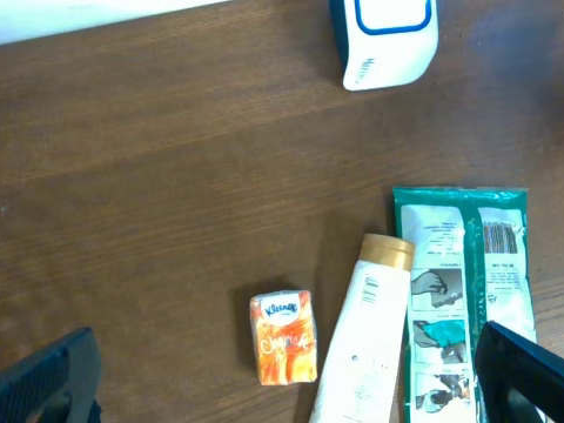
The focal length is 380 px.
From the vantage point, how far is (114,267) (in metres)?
0.360

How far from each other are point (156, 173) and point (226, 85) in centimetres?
11.7

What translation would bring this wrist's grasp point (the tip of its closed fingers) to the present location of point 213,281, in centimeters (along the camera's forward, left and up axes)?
(26.8, 6.6, -3.2)

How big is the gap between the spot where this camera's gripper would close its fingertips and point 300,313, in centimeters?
24.9

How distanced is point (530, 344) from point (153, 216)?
1.121ft

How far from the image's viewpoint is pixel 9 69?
38.9 cm

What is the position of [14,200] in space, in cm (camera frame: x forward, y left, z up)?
(36.5, 25.4, 1.1)

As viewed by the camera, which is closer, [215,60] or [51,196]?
[51,196]

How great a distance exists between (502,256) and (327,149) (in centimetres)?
20.3

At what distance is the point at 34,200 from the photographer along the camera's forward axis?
367 mm

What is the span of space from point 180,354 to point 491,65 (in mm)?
454

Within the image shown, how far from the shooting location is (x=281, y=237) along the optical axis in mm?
375

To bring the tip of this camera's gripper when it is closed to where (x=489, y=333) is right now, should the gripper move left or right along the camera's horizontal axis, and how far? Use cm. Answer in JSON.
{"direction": "right", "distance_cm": 4.8}

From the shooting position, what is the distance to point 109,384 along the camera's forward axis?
340mm

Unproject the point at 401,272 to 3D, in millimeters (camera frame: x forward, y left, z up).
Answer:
(331, -104, -53)

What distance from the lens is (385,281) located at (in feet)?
1.080

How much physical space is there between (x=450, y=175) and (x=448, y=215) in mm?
52

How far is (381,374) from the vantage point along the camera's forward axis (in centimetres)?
32.6

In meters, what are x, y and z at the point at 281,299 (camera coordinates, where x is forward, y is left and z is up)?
(0.340, 0.000, -0.078)

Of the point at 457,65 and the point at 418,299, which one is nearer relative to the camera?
the point at 418,299

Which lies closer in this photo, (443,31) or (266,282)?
(266,282)

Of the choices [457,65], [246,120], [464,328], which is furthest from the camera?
[457,65]

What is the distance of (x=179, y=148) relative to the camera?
15.18 inches

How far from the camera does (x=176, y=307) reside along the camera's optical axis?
356mm

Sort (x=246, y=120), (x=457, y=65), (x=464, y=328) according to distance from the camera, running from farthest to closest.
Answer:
(x=457, y=65) > (x=246, y=120) > (x=464, y=328)

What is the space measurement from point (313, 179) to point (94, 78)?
0.247m

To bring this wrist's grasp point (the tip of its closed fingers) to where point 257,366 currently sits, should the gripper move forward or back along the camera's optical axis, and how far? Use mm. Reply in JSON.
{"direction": "forward", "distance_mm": 236}
